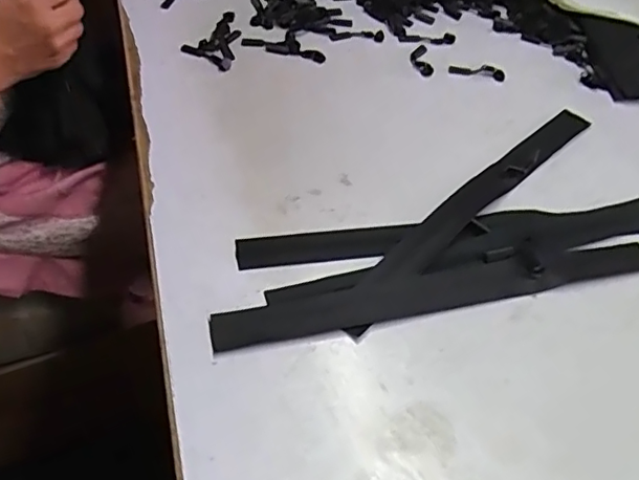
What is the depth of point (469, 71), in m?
0.648
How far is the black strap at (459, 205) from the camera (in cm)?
52.3
